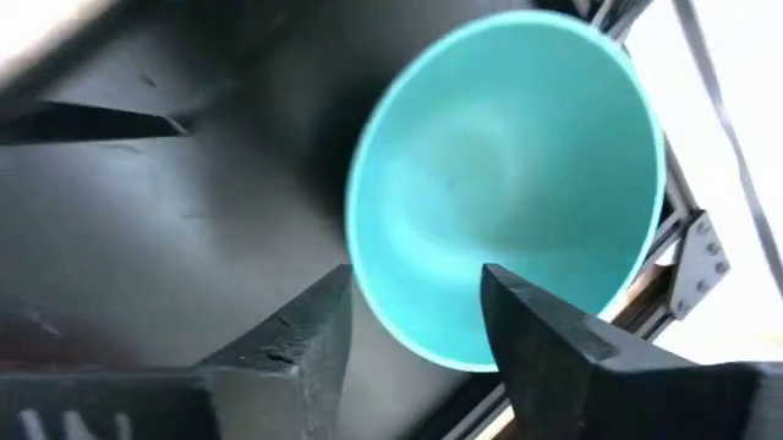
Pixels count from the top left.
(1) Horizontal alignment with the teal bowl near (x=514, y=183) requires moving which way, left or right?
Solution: Right.
